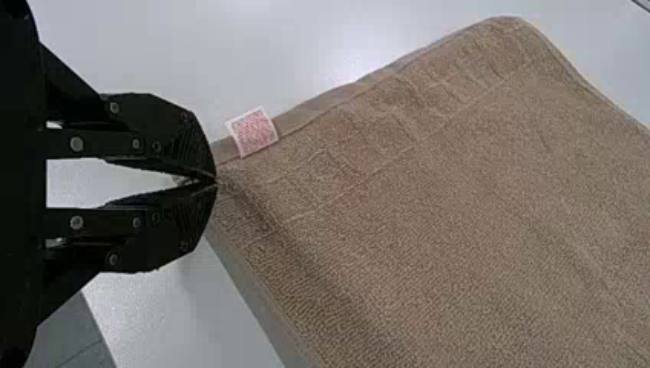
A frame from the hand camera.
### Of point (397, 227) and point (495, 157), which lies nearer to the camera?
point (397, 227)

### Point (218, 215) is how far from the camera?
around 19.9cm

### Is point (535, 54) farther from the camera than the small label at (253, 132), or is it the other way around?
point (535, 54)

